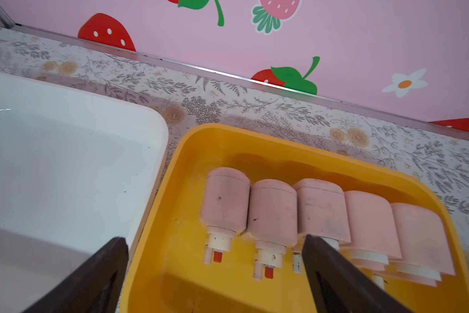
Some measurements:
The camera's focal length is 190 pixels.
gap fingertips the yellow tray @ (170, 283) (m):
0.196
